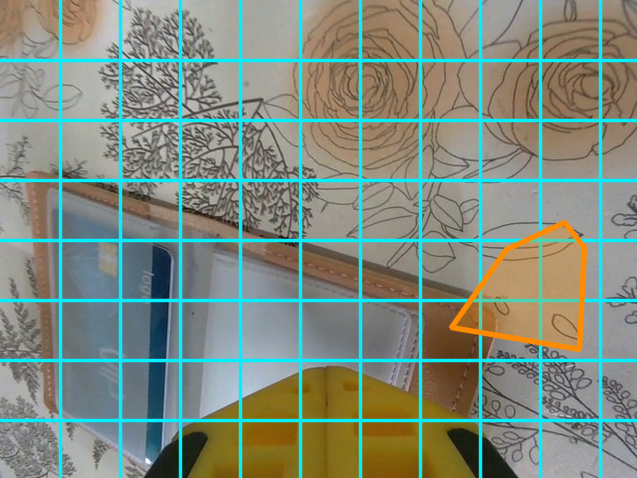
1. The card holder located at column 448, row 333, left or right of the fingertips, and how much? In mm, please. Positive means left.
-29
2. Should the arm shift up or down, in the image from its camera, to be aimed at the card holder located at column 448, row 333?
up
